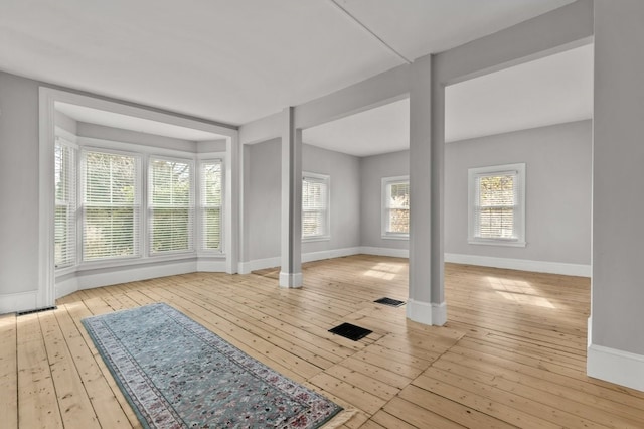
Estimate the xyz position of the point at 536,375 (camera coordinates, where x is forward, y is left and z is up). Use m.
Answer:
(2.17, -1.57, -1.17)

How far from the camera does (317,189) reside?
7.60 m

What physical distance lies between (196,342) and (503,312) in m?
3.41

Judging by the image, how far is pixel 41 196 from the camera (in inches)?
145

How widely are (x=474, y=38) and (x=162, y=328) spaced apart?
13.7 feet

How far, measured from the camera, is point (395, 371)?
2.25 meters

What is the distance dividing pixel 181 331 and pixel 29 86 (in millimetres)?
3543

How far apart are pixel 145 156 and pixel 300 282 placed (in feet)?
11.9

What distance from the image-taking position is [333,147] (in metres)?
7.56

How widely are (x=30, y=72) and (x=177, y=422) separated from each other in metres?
4.22

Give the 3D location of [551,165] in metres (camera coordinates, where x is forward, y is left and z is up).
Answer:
(5.71, -4.42, 0.94)

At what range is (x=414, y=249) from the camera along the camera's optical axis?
3.23m

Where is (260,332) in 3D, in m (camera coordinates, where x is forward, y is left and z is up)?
(2.97, 0.62, -1.18)

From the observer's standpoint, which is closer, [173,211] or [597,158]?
[597,158]

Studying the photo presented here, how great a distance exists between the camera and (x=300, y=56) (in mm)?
3178

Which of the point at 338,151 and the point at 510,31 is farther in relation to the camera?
the point at 338,151

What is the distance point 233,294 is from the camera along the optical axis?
14.2 feet

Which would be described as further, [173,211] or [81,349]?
[173,211]

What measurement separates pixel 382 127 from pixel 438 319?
3825mm

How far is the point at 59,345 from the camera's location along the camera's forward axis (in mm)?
2705

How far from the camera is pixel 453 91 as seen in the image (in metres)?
4.00

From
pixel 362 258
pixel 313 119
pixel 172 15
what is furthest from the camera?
pixel 362 258

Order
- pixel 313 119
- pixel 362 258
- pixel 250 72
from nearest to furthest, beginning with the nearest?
pixel 250 72
pixel 313 119
pixel 362 258
